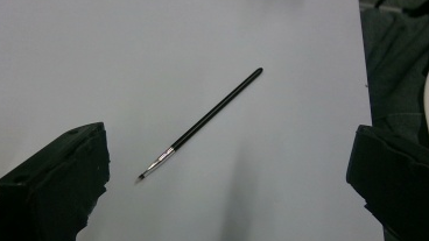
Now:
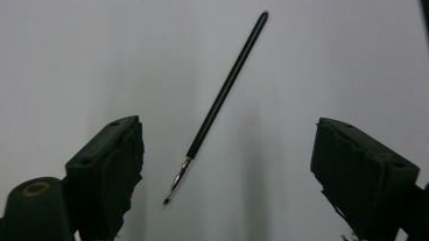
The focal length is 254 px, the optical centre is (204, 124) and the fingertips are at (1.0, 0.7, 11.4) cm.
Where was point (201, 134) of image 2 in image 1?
[188, 134]
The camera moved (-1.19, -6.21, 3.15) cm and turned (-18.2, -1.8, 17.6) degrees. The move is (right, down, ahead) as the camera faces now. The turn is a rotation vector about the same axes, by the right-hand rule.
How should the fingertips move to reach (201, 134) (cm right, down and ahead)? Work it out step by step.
Match in image 1: (188, 134)
Lens distortion: small
With the camera's turn undone = (188, 134) rotated by (18.2, 1.8, -17.6) degrees = (187, 56)
Parallax in y = 56 - 134 = -78 px
Pixels from centre = 56 - 124 = -68 px
Depth = (focal length · move down - pixels from centre · move ahead) / parallax = (254 · (-6.21) - (-68) · 3.15) / (-78) = (-1577.34 - (-214.2)) / (-78) = -1363.14 / (-78) = 17.5 cm
Right of the camera = (x - centre x) · depth / focal length = (201 - 204) · 17.5 / 254 = -0.2 cm
Down from the camera = (y - centre y) · depth / focal length = (134 - 124) · 17.5 / 254 = 0.7 cm
From the fingertips = (right, down, depth) - fingertips = (-0.2, 0.7, 17.5) - (1.0, 0.7, 11.4) = (-1.2, 0.0, 6.1) cm
If I closed now, would that point be between the fingertips? no
